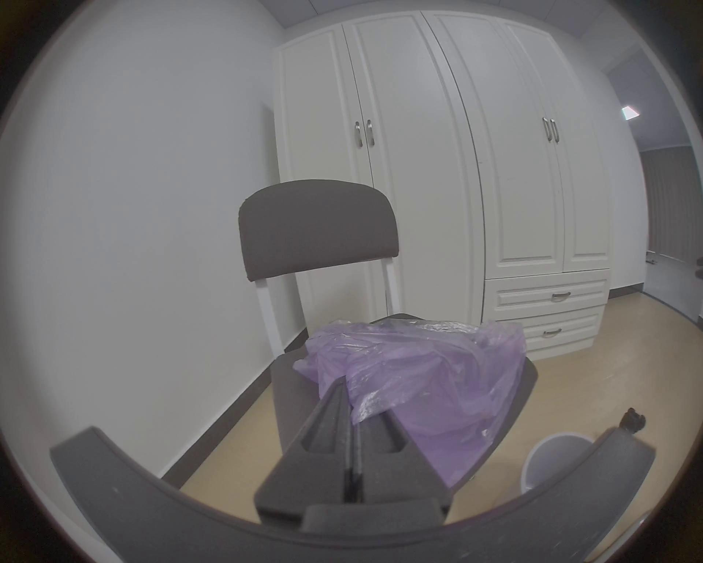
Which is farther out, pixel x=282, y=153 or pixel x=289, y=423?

pixel x=282, y=153

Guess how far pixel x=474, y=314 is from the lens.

69.1 centimeters

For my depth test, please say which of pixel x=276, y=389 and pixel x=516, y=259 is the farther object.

pixel x=516, y=259

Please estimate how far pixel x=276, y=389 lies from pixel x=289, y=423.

8.5 centimeters

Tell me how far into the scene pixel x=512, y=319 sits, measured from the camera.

63.6 centimeters

